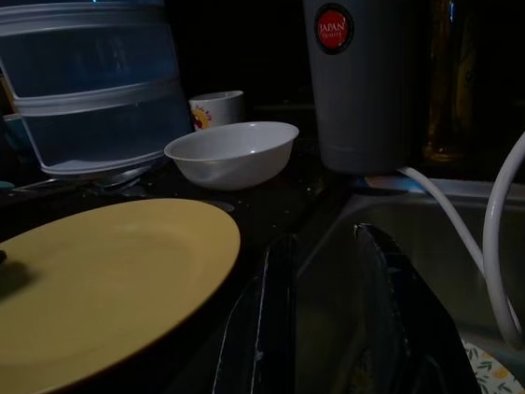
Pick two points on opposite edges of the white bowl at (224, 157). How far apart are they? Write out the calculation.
True size ≈ 12.4 cm
Opposite edges: (176, 165), (291, 148)
Size in pixels = √((291 − 176)² + (165 − 148)²) = 116 px
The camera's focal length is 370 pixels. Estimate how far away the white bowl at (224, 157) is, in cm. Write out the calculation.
Distance = focal length × true size ÷ size in pixels = 370 × 12.4 ÷ 116 = 39.6 cm
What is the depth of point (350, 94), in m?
0.400
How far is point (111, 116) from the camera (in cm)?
52.9
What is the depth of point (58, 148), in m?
0.536
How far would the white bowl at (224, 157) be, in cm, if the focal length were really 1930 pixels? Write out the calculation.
Distance = focal length × true size ÷ size in pixels = 1930 × 12.4 ÷ 116 = 206.3 cm
